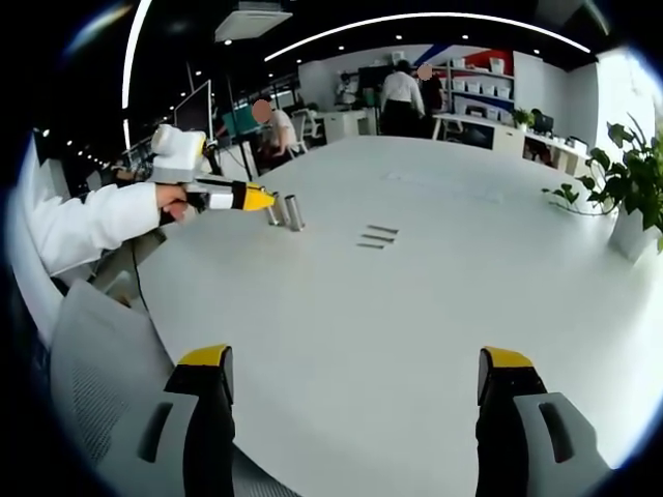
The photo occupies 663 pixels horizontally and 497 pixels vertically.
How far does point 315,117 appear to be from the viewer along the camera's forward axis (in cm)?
312.2

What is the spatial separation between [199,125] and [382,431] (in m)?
0.946

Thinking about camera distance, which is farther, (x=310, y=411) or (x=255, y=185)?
(x=255, y=185)

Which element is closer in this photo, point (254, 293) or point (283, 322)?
point (283, 322)

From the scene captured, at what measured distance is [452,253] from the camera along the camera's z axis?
292 mm

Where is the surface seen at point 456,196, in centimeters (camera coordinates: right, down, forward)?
(24.5, -12.6, 42.6)

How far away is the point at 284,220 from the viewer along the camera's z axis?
0.407 meters

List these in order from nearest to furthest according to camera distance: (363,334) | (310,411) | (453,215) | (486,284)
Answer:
(310,411)
(363,334)
(486,284)
(453,215)

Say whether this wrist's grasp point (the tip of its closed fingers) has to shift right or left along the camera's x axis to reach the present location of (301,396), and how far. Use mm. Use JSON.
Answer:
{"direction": "left", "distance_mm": 43}

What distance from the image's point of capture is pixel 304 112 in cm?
281.7

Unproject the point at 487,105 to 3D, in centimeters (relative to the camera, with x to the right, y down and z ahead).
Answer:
(304.0, -315.9, 311.8)

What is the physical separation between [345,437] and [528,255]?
13.88 inches

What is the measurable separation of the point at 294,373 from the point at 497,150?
291.5cm

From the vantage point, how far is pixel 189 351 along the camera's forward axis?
210 millimetres

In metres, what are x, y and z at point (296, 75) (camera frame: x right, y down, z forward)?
(-1.208, -4.559, 4.147)

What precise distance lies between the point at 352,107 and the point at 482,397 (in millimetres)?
4790

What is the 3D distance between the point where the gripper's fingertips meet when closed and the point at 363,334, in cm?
9.5

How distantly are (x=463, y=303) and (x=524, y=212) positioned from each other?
31.9cm

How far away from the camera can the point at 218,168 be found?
806mm

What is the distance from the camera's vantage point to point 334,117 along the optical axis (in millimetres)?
2981

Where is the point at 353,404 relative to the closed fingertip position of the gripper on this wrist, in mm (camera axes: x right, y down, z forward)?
(4, 70, 35)

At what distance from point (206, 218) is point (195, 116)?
47.1cm

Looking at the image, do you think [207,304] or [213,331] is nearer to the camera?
[213,331]

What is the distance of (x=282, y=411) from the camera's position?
0.158 meters

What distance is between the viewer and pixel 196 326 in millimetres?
242

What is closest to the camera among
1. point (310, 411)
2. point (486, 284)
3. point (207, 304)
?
point (310, 411)

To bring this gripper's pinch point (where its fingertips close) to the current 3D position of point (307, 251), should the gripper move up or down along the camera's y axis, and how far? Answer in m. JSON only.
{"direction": "up", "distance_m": 0.066}
